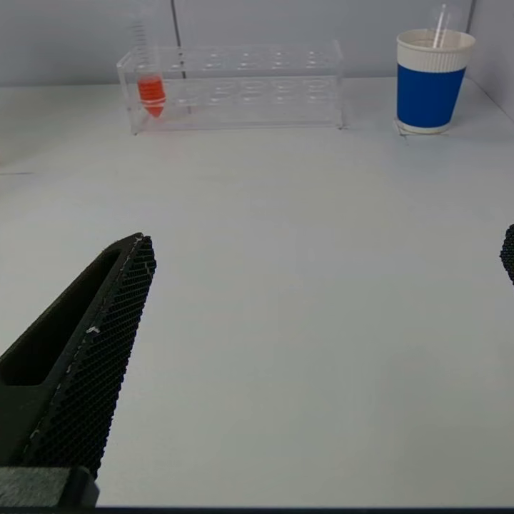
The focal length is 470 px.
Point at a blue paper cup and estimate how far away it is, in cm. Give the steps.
Position in the image: (430, 66)
Endpoints: (435, 133), (436, 48)
Apparent size = √((436 - 435)² + (133 - 48)²) = 85 px
Actual size ≈ 8.8 cm
Distance = focal length · actual size / apparent size = 470 · 8.8 / 85 = 48.7 cm
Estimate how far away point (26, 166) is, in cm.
46.6
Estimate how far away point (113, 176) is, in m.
0.45
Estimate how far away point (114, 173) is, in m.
0.45
